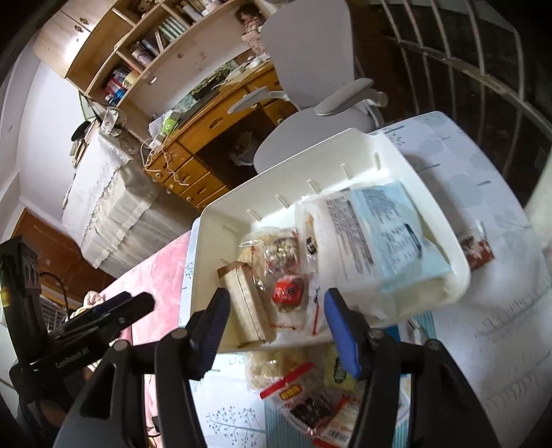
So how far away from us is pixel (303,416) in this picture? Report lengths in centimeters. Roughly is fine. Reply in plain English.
The camera is separated from pixel (303,416) by 17 cm.

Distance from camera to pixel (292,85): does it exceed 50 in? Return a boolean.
false

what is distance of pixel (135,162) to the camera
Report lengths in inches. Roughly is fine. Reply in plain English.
In this image, the depth of pixel (135,162) is roughly 45 in.

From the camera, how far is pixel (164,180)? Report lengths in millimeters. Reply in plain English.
Looking through the camera, pixel (164,180) is about 1199 mm away.

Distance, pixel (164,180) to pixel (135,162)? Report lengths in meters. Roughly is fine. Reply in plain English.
Taking depth into account, pixel (164,180) and pixel (135,162) are 0.29 m apart.

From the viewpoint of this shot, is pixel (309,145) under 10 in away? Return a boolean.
false

